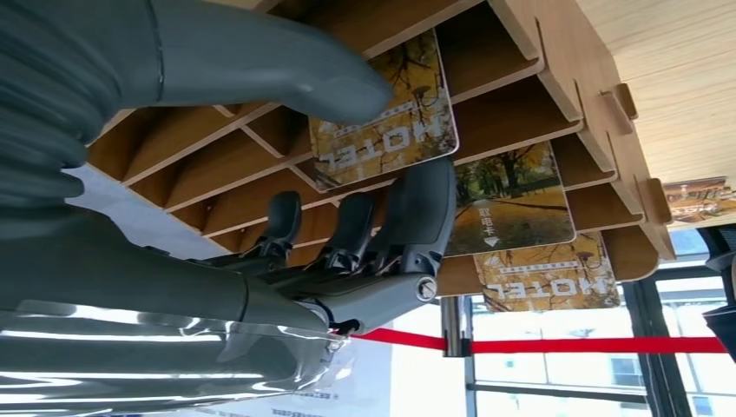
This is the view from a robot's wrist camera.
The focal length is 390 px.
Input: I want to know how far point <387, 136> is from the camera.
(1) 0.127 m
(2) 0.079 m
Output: (1) 0.127 m
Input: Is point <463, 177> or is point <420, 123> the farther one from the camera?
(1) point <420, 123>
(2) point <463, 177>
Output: (2) point <463, 177>
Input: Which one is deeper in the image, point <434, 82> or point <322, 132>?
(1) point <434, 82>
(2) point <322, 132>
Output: (2) point <322, 132>
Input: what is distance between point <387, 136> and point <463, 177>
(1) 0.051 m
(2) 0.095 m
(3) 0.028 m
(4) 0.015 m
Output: (1) 0.051 m
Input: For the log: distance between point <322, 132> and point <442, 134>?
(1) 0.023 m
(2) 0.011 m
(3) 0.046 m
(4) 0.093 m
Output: (3) 0.046 m
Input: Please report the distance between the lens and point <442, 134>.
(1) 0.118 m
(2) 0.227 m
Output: (1) 0.118 m
